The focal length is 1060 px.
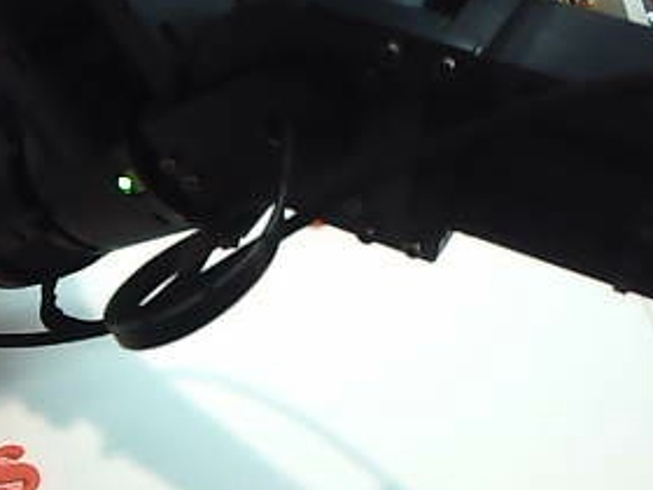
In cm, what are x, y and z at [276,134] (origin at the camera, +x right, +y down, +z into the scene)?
(-1.2, -2.5, 24.5)

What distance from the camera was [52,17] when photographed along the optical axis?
265 millimetres

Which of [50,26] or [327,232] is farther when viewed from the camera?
[327,232]

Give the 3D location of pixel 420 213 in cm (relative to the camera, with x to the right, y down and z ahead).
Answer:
(2.1, -0.7, 24.5)

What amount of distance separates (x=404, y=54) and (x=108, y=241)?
12.1cm

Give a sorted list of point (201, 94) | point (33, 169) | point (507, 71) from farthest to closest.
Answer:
point (33, 169) > point (201, 94) > point (507, 71)

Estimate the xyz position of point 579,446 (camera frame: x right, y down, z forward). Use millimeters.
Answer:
(144, 116, 610)

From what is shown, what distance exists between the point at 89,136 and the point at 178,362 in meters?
0.229

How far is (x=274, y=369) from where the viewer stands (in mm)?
519

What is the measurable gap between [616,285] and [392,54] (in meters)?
0.071

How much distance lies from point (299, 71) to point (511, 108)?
0.153ft

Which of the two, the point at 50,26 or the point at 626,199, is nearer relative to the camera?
the point at 626,199

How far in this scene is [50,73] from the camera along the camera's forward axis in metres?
0.271

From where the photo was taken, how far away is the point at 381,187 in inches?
9.59

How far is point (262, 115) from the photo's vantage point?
0.803 ft

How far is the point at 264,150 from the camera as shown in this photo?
0.250 m

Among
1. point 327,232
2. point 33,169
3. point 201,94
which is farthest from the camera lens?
point 327,232

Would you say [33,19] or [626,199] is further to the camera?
[33,19]

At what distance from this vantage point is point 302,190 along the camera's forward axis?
0.814 feet

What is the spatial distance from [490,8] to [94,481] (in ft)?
0.949

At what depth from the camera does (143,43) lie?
26.0 cm

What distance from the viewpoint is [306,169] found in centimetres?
24.6

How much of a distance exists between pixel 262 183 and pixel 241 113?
0.019 meters
